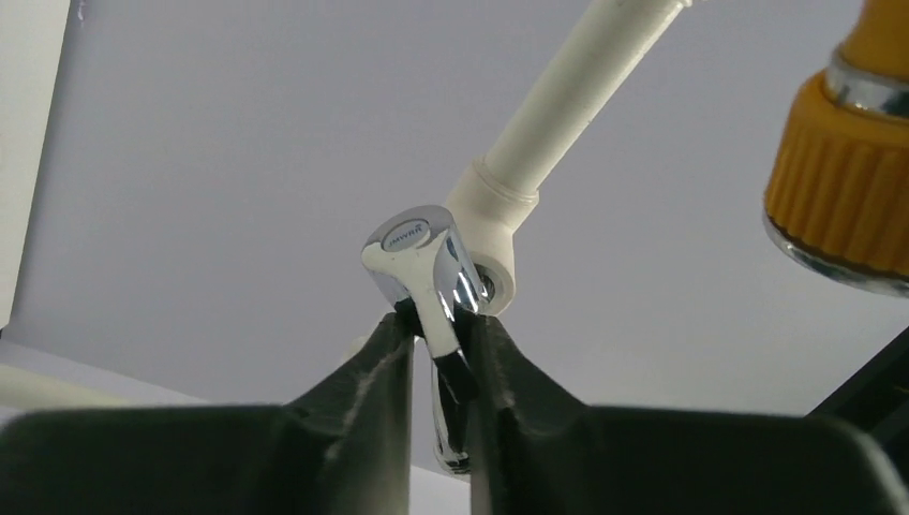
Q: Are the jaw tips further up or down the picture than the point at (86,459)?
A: Up
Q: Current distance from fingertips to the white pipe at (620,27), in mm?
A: 105
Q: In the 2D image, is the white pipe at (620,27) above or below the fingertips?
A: Above
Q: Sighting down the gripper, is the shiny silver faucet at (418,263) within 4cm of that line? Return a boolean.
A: True
